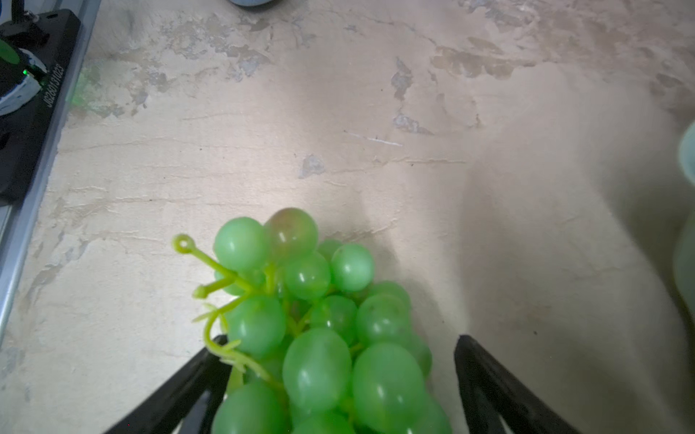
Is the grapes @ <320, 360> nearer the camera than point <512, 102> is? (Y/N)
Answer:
Y
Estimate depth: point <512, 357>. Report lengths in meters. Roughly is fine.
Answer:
0.11 m
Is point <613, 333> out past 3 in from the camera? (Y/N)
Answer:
Y
